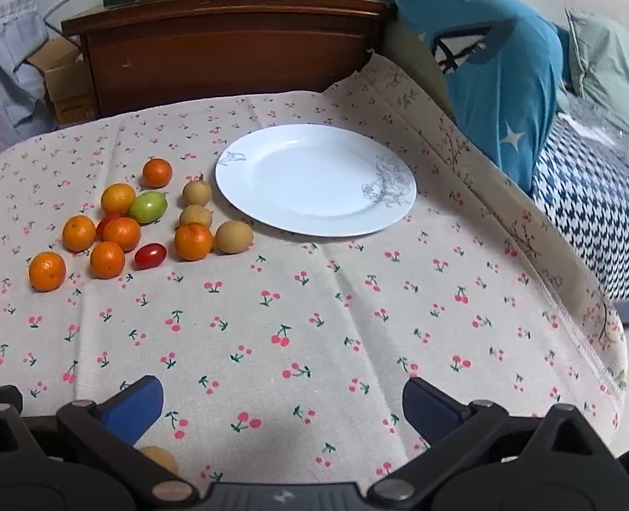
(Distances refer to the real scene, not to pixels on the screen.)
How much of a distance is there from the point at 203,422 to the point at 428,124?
1.255 feet

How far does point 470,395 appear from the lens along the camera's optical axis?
232 mm

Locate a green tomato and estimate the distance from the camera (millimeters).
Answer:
(147, 207), 319 millimeters

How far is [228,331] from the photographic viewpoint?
0.837 feet

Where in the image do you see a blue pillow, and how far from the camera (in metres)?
(490, 68), 0.294 metres

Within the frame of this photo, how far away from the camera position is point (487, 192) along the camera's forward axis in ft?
1.133

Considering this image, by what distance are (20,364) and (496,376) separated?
358 mm

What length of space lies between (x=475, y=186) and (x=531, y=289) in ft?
0.383

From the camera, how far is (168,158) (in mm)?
408

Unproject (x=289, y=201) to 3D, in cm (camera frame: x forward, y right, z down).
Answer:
(36.2, -2.4, -5.2)

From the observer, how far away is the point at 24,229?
31.2 centimetres

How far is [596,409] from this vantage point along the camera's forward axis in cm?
22.1

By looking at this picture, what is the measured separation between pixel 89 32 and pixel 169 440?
55.5 cm

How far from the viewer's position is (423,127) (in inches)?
16.50

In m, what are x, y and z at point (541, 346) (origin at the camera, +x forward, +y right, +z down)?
(0.266, 0.191, 0.070)

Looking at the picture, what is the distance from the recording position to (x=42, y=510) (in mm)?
37

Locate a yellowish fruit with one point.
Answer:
(159,459)

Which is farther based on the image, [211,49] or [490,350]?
[211,49]

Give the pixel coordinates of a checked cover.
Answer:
(617, 220)

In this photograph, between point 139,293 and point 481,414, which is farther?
point 139,293

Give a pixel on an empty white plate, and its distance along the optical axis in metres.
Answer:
[316, 179], 0.392 metres

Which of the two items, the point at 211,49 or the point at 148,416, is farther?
the point at 211,49
